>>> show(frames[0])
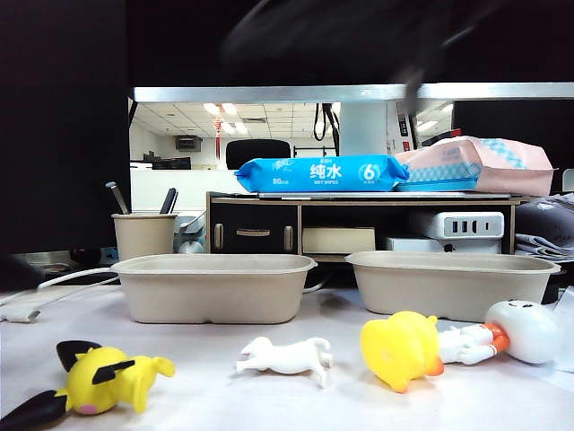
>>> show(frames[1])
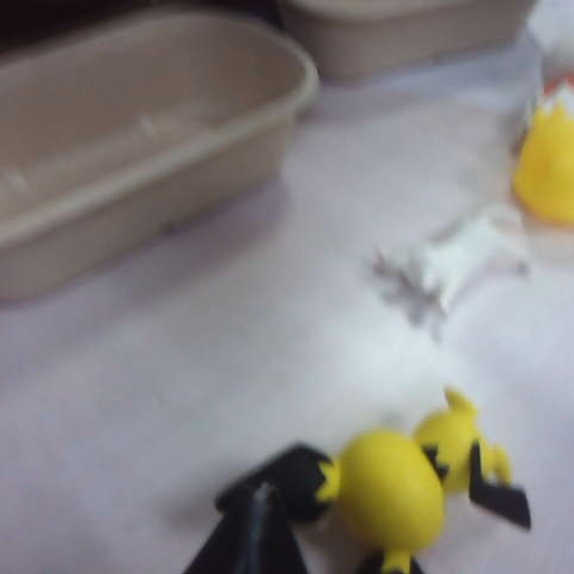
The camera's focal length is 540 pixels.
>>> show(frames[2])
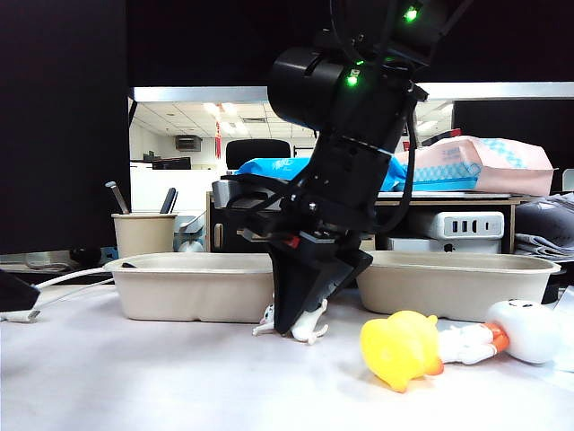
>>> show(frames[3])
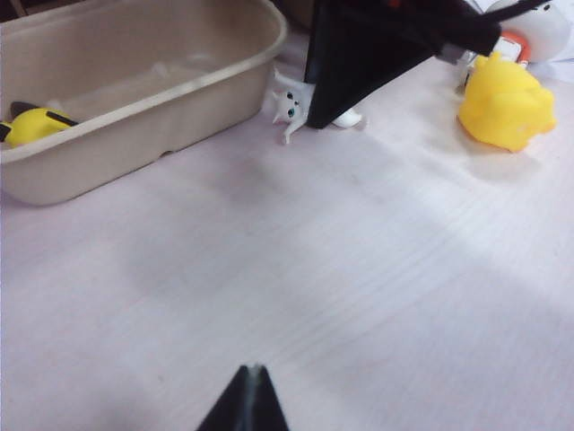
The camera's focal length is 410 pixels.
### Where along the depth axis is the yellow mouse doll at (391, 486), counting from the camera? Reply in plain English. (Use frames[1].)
It's about 13.0 cm away.

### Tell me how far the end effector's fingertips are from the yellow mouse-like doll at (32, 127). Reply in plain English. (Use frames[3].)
The fingertips are 17.7 cm from the yellow mouse-like doll at (32, 127).

